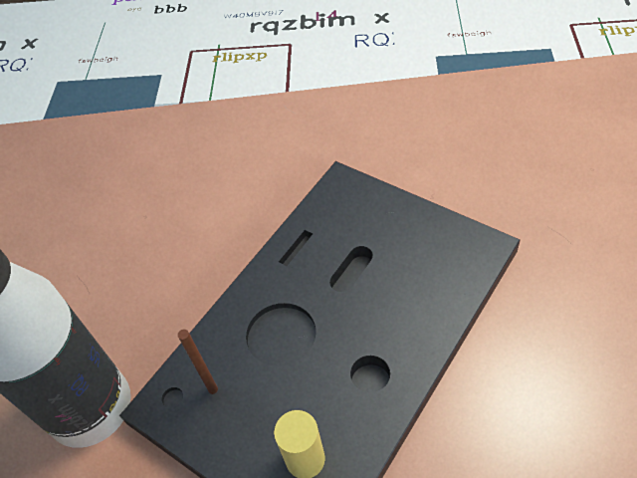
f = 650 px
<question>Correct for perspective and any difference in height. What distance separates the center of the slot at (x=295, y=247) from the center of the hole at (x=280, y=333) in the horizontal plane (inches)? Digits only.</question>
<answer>2</answer>
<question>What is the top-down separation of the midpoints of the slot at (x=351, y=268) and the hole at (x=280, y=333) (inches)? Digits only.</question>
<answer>2</answer>
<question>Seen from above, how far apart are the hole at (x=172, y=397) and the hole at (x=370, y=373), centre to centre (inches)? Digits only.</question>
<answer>4</answer>
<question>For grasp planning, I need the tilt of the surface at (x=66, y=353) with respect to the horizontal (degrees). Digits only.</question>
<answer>90</answer>
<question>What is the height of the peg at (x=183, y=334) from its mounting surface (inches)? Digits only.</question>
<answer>2</answer>
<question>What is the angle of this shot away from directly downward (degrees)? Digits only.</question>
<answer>37</answer>
